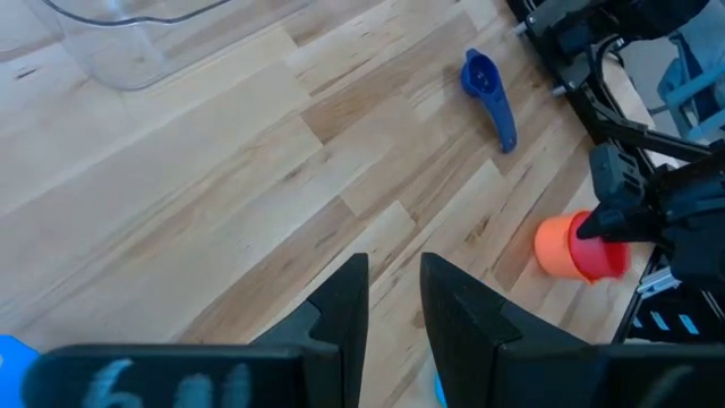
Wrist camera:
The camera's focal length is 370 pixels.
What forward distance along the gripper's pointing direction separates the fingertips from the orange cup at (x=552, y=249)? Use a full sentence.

Along the tool axis, the orange cup at (x=552, y=249) sits beyond the tool tip by 29.9 cm.

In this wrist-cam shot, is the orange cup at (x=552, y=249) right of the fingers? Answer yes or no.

yes

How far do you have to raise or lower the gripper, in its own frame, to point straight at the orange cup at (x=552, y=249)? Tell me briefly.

Go 14.2 cm down.

